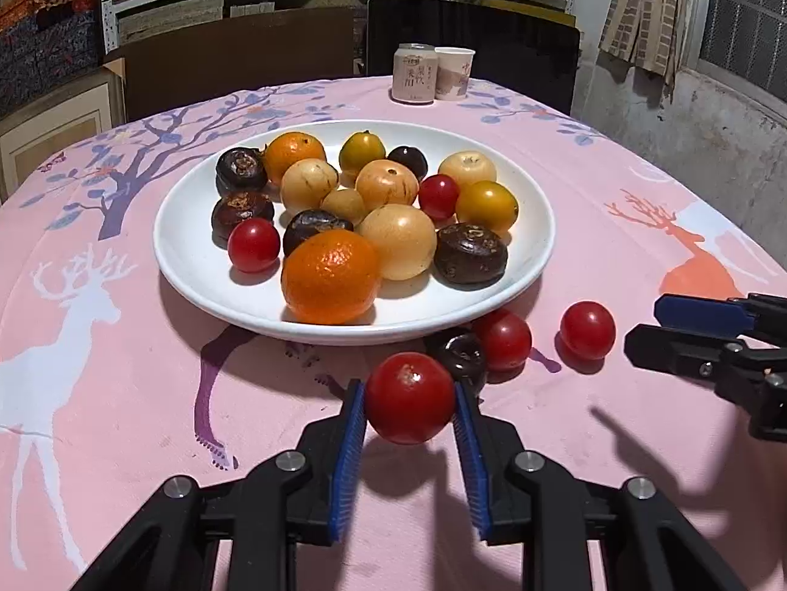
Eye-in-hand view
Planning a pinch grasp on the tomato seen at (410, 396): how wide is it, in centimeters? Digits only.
2.8
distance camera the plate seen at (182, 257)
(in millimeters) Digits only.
182
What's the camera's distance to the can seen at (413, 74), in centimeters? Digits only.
47.0
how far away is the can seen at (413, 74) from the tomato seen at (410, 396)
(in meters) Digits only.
0.504
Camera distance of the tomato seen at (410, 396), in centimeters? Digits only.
10.7
